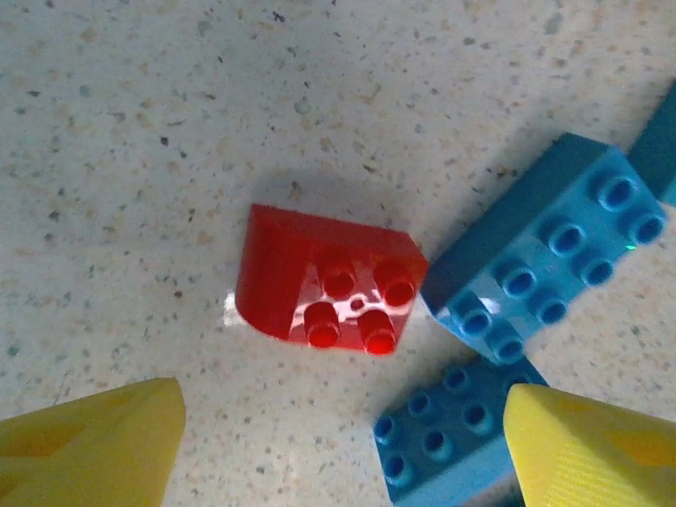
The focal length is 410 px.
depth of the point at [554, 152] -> I'd say 4.5 inches.
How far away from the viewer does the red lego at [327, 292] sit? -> The red lego at [327, 292] sits about 4.0 inches away.
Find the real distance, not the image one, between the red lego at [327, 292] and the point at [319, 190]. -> Best guess: 1.2 inches.
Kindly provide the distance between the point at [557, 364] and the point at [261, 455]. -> roughly 4.7 inches
